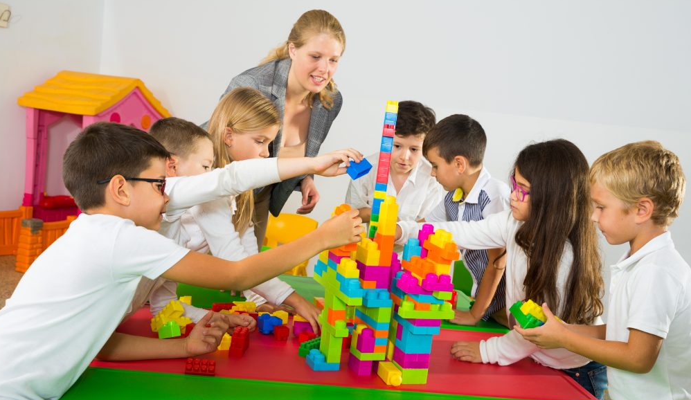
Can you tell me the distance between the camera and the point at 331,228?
1223 mm

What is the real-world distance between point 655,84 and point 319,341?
3.23 m

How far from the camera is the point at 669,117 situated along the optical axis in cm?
371

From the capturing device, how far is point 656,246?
1.28 meters

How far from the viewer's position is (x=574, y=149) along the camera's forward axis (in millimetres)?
1616

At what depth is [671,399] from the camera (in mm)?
1270

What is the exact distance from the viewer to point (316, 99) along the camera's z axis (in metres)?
2.50

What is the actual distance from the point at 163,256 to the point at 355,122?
2.60m

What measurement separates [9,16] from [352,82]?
74.8 inches

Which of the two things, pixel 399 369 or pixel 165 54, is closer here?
pixel 399 369

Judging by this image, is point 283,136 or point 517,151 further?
point 517,151

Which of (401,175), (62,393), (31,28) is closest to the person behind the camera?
(62,393)

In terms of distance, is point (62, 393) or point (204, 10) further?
point (204, 10)

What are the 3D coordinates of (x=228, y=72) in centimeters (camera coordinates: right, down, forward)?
(-73, -79, 368)

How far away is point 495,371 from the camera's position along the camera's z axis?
1415 mm

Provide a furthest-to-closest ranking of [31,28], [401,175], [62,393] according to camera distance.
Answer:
[31,28] → [401,175] → [62,393]

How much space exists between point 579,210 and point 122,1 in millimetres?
3246

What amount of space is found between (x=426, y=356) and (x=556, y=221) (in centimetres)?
56

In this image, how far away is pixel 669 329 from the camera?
1277 millimetres

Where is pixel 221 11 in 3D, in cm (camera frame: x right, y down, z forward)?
(-76, -116, 365)

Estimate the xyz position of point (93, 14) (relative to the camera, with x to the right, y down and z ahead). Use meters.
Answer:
(-1.57, -1.16, 3.73)

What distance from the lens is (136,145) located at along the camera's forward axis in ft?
4.10

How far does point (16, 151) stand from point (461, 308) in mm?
2689
